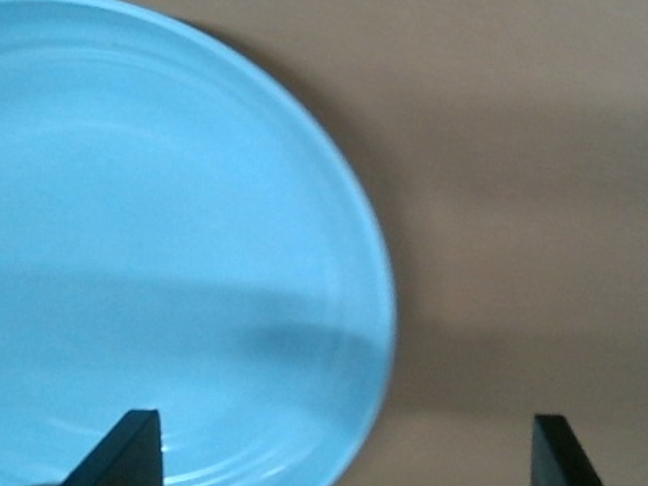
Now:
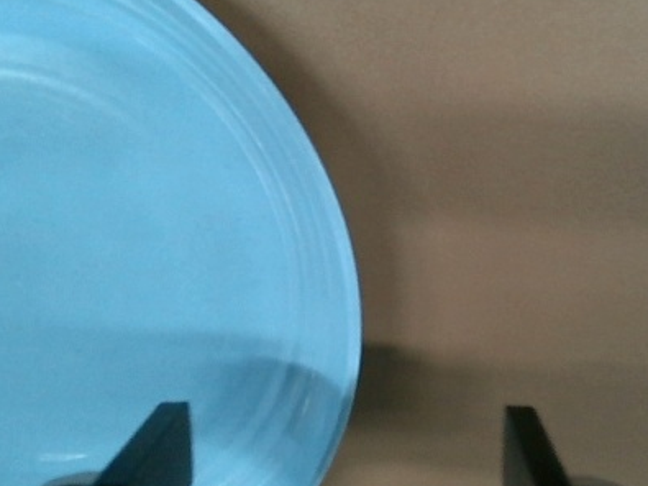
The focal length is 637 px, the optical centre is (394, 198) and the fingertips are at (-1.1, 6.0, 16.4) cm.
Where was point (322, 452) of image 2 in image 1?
[368, 406]
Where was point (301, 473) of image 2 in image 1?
[350, 425]
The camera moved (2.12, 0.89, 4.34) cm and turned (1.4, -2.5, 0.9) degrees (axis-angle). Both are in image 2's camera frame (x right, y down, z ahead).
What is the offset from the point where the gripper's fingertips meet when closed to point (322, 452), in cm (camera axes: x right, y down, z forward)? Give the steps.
Same point in image 1: (368, 406)
Lens distortion: small
With the camera's turn undone = (368, 406) rotated by (-1.4, 2.5, -0.9) degrees = (399, 423)
Disparity in x = 399 − 322 = 77 px
Pixels from centre = 399 − 394 = 5 px
Depth = (focal length × move right − pixels from centre × move ahead) ÷ disparity = (637 × 2.12 − 5 × 4.34) ÷ 77 = (1350.44 − 21.7) ÷ 77 = 1328.74 ÷ 77 = 17.3 cm
Right of the camera = (x − centre x) × depth ÷ focal length = (322 − 394) × 17.3 ÷ 637 = -2.0 cm
Down from the camera = (y − centre y) × depth ÷ focal length = (452 − 198) × 17.3 ÷ 637 = 6.9 cm
From the fingertips = (right, down, depth) − fingertips = (-2.0, 6.9, 17.3) − (-1.1, 6.0, 16.4) = (-0.9, 0.9, 0.9) cm
Would the fingertips close on that exact spot? maybe
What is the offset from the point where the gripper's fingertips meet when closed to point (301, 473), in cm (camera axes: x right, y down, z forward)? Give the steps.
Same point in image 1: (350, 425)
Lens distortion: small
With the camera's turn undone = (350, 425) rotated by (-1.4, 2.5, -0.9) degrees = (381, 443)
Disparity in x = 381 − 301 = 80 px
Pixels from centre = 381 − 394 = -13 px
Depth = (focal length × move right − pixels from centre × move ahead) ÷ disparity = (637 × 2.12 − (-13) × 4.34) ÷ 80 = (1350.44 − (-56.42)) ÷ 80 = 1406.86 ÷ 80 = 17.6 cm
Right of the camera = (x − centre x) × depth ÷ focal length = (301 − 394) × 17.6 ÷ 637 = -2.6 cm
Down from the camera = (y − centre y) × depth ÷ focal length = (473 − 198) × 17.6 ÷ 637 = 7.6 cm
From the fingertips = (right, down, depth) − fingertips = (-2.6, 7.6, 17.6) − (-1.1, 6.0, 16.4) = (-1.5, 1.6, 1.2) cm
Would the fingertips close on that exact spot? no
